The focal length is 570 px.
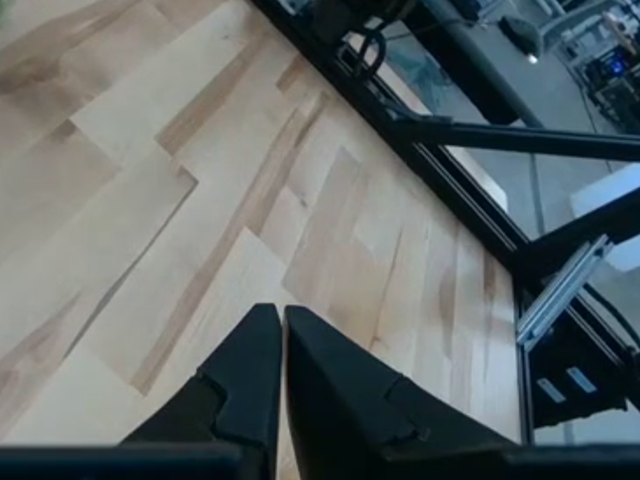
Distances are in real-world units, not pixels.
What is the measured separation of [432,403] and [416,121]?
0.588 meters

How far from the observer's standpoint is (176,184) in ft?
1.197

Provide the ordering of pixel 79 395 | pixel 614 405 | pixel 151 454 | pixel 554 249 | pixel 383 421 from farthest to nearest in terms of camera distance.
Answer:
pixel 614 405
pixel 554 249
pixel 79 395
pixel 383 421
pixel 151 454

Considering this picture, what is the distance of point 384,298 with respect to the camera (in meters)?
0.482

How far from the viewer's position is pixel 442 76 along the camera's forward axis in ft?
2.946

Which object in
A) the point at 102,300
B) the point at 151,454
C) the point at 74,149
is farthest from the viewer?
the point at 74,149

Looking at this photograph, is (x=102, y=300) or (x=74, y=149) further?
(x=74, y=149)

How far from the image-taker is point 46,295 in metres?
0.259

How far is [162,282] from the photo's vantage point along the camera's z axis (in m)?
0.317

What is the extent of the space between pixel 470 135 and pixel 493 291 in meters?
0.170

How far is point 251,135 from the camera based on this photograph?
45.7 cm

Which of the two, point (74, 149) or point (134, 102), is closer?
point (74, 149)

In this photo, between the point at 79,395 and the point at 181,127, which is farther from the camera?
the point at 181,127

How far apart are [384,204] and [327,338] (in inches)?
19.06

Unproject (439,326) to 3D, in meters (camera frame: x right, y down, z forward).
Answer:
(0.102, 0.076, 0.526)

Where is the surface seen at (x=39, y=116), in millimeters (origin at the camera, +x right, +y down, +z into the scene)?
(-162, -72, 306)

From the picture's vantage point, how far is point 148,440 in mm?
58

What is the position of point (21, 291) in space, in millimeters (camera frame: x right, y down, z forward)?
(-141, 25, 251)

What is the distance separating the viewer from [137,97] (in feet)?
1.242

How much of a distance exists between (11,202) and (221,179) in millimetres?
162

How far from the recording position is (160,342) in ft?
0.972

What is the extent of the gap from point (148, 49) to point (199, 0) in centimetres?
11.9

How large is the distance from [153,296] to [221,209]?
99mm
